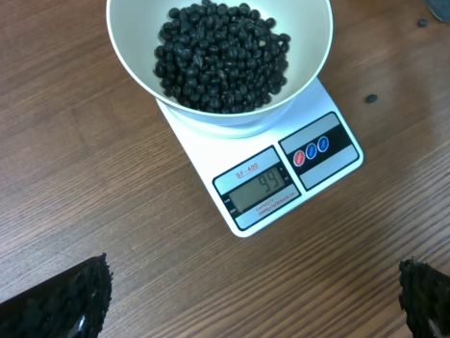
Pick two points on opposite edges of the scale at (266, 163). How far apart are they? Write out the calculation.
Physical span ≈ 15.0 cm
Edge pixels: (198, 171), (329, 96)
Apparent span = √((329 - 198)² + (171 - 96)²) = 151 px
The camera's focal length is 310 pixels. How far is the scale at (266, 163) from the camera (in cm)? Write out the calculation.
Distance = focal length · physical span / apparent span = 310 · 15.0 / 151 = 30.8 cm
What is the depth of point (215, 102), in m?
0.269
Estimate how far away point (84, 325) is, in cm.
8.3
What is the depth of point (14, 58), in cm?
30.7
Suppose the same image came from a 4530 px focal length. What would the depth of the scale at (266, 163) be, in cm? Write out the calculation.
Distance = focal length · physical span / apparent span = 4530 · 15.0 / 151 = 450.0 cm
